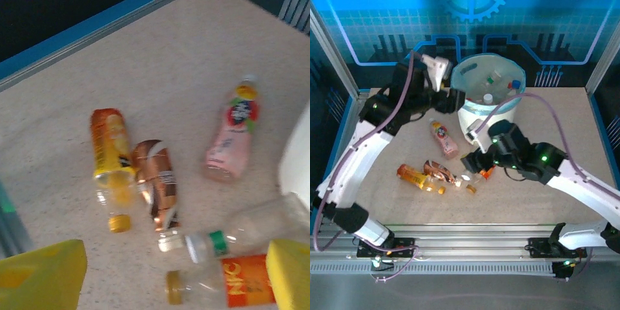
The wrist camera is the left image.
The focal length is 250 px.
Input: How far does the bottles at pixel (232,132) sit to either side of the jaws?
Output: Right 0.09 metres.
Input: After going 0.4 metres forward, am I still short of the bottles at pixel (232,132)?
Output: No.
